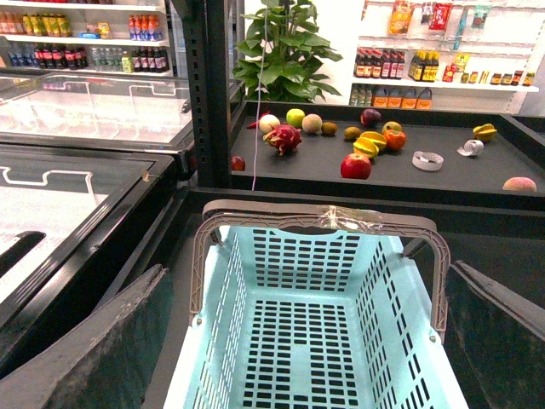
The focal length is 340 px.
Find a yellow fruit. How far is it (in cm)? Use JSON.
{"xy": [377, 138], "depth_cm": 130.3}
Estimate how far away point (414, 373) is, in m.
0.409
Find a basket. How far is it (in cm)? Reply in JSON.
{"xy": [312, 319], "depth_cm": 64.0}
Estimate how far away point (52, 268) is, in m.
0.508
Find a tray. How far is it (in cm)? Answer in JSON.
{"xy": [523, 151], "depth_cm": 137.9}
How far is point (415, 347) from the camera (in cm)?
41.0
